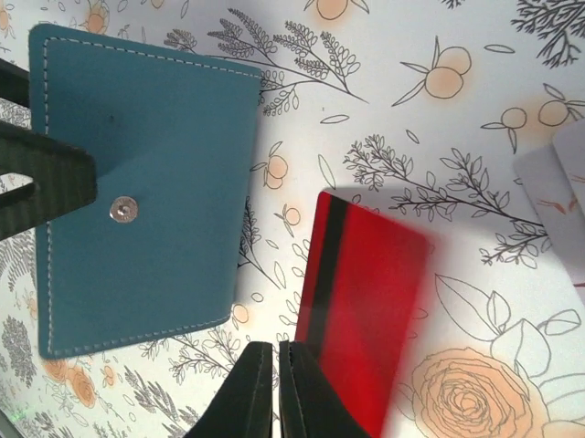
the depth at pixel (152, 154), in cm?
approximately 13.0 cm
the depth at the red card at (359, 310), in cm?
approximately 14.0 cm
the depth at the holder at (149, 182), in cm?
approximately 13.2 cm
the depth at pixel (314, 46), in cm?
approximately 14.0 cm
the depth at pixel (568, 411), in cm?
approximately 11.7 cm
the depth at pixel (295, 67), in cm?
approximately 14.5 cm
